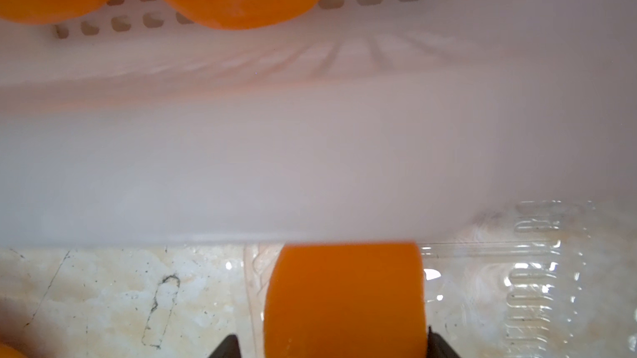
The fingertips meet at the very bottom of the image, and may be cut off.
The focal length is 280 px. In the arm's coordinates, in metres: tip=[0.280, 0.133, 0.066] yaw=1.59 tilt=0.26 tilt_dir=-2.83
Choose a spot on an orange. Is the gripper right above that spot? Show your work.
Orange: pixel (344, 321)
Where the gripper would land: (330, 355)
Offset right in the image ≈ 0.004 m
Offset up in the image ≈ 0.015 m
Image right, in the arm's axes = (cos(yaw), sin(yaw)) = (cos(1.59), sin(1.59)) = (-0.019, 1.000)
Image up, in the arm's axes = (-sin(yaw), cos(yaw)) = (-1.000, -0.019)
Move = offset right × image right + offset up × image up = 0.004 × (-0.019, 1.000) + 0.015 × (-1.000, -0.019) = (-0.015, 0.004) m
Goal = tip + move = (0.280, 0.133) + (-0.015, 0.004) = (0.265, 0.137) m
Length of the move = √((-0.015)² + 0.004²) = 0.016 m
Lined up (within 0.02 m)? 0.016 < 0.02, so yes
